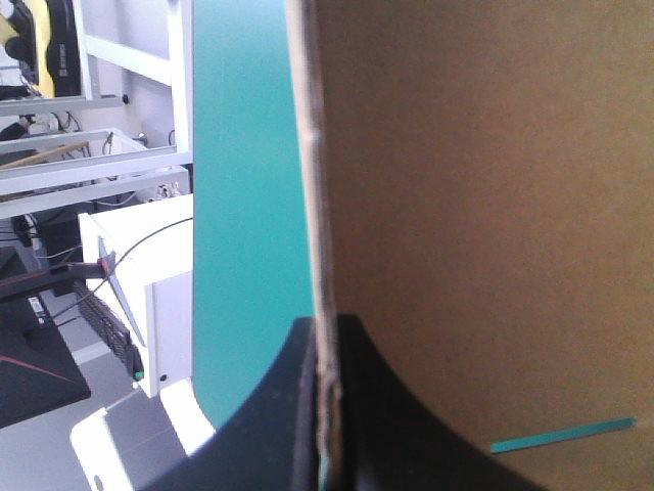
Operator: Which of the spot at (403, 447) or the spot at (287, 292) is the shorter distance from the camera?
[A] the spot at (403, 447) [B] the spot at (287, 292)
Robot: A
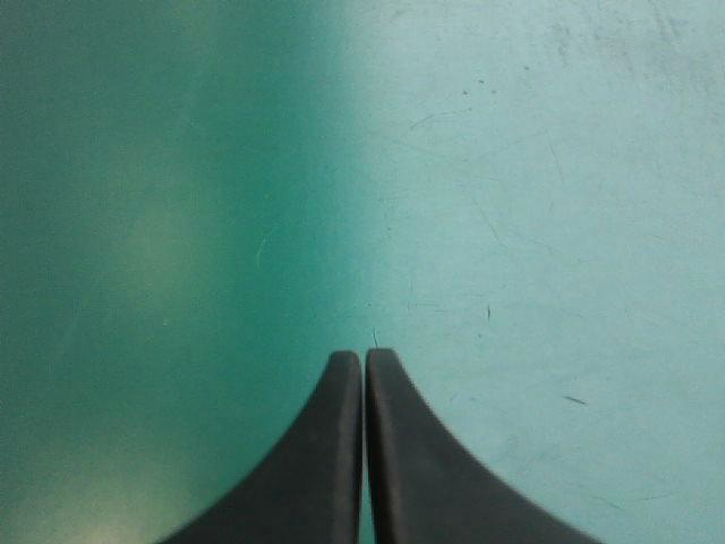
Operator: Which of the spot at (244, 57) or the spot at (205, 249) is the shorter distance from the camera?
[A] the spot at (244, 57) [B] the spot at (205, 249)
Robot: B
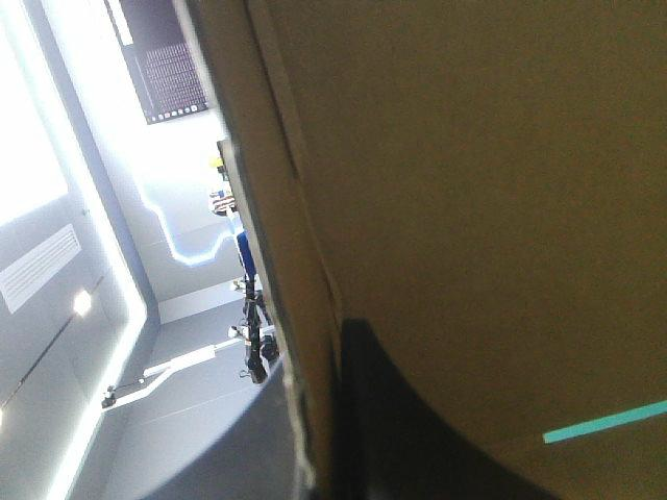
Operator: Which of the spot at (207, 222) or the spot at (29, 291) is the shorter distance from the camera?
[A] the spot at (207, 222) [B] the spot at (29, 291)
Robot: B
